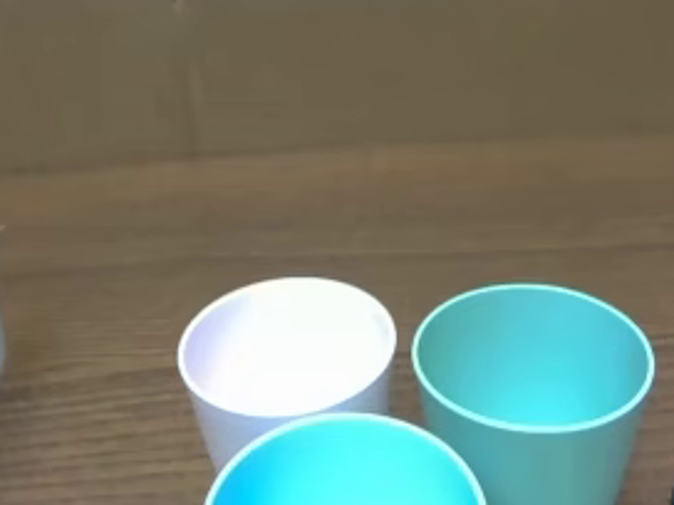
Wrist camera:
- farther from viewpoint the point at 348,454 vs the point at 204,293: The point at 204,293.
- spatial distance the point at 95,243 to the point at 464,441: 337 mm.
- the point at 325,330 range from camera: 316 mm.
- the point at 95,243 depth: 523 mm.
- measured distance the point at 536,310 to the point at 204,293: 220 mm.
